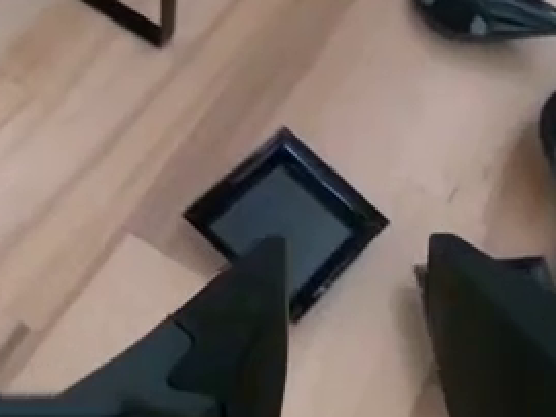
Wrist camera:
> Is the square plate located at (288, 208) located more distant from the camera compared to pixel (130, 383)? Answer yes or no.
Yes
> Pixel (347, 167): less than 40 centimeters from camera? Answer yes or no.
Yes
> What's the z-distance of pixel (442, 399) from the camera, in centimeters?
27.1
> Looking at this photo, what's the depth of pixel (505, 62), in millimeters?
353
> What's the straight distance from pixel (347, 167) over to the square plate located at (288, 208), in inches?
1.6
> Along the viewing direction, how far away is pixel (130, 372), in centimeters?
6.6
